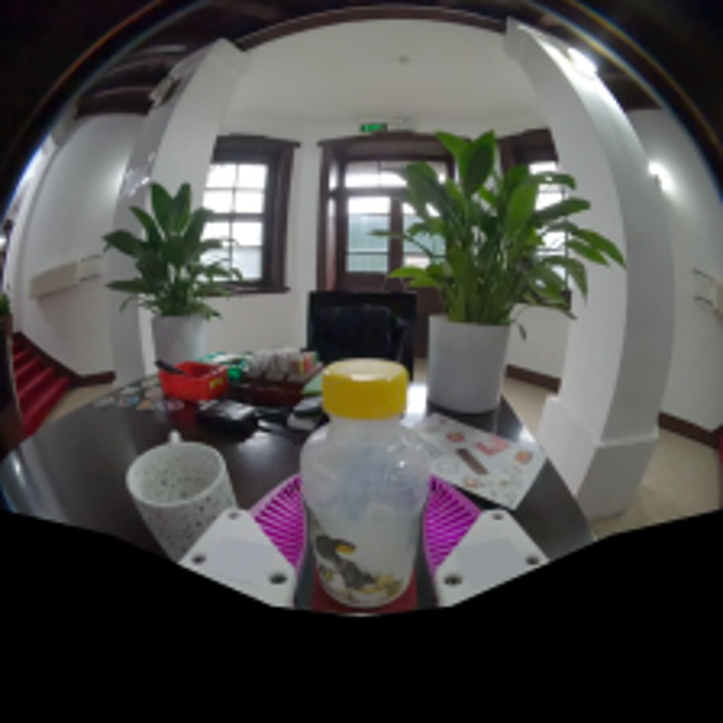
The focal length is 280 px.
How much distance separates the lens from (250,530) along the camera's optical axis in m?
0.08

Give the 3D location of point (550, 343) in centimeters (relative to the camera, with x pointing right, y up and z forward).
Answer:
(193.0, 17.3, 243.2)

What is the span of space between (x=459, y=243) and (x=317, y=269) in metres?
2.94

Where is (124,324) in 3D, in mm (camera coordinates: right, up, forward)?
(-1252, 190, 1067)

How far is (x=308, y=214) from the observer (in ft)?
10.05

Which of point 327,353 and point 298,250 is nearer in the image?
point 327,353

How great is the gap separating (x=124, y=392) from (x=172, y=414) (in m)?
0.24

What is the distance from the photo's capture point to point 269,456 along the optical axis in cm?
33.6

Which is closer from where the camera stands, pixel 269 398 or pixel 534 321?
pixel 269 398

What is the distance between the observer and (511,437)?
0.38m

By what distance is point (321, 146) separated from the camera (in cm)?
275.2

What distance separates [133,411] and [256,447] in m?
0.30

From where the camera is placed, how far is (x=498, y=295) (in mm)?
453

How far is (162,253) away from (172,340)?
0.21 meters

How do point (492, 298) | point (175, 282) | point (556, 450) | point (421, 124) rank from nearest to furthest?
point (492, 298) < point (175, 282) < point (556, 450) < point (421, 124)

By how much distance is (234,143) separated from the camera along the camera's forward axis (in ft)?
7.56

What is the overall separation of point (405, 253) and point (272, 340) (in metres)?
1.95

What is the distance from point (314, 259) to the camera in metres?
3.19

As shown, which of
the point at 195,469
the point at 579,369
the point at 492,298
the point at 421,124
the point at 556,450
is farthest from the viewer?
the point at 421,124

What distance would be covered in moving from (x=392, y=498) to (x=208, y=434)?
1.208 feet

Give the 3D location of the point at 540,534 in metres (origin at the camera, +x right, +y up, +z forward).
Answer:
(0.171, -0.166, 0.188)

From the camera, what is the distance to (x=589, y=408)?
0.86 metres

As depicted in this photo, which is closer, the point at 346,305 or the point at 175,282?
the point at 175,282
